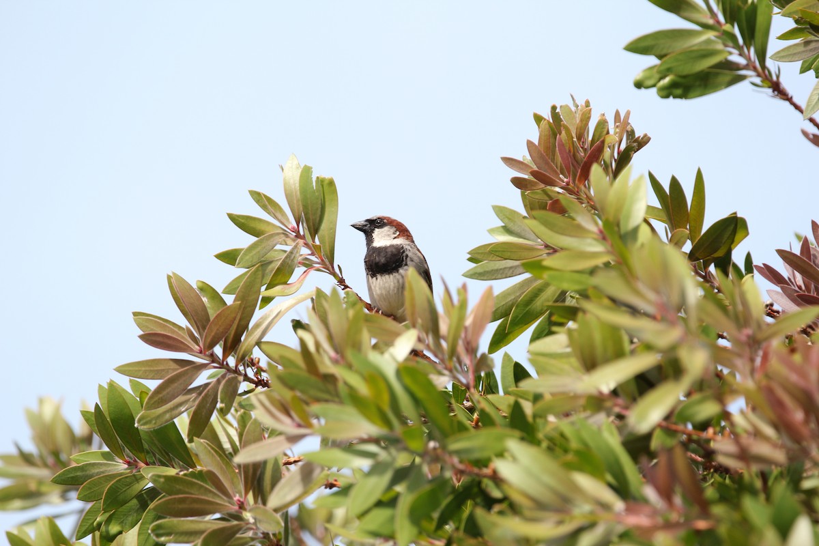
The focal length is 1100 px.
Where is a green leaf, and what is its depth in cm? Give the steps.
Location: (246, 309)
Edges: (226, 358), (258, 266)
Apparent span = √((258 − 226)² + (358 − 266)²) = 97 px
True span ≈ 6.9 cm
Distance = focal length × true span ÷ apparent span = 1100 × 6.9 ÷ 97 = 78.2 cm
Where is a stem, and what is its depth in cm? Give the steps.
Location: (330, 269)
Edges: (292, 230), (372, 312)
Apparent span = √((372 − 292)² + (312 − 230)²) = 115 px
True span ≈ 9.5 cm
Distance = focal length × true span ÷ apparent span = 1100 × 9.5 ÷ 115 = 90.9 cm
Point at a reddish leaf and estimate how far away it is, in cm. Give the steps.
Location: (190, 506)
Edges: (151, 506), (237, 508)
Apparent span = √((237 − 151)² + (508 − 506)²) = 86 px
True span ≈ 5.5 cm
Distance = focal length × true span ÷ apparent span = 1100 × 5.5 ÷ 86 = 70.3 cm
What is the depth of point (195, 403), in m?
0.762
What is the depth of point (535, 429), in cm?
64.2
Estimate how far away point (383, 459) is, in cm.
59.6
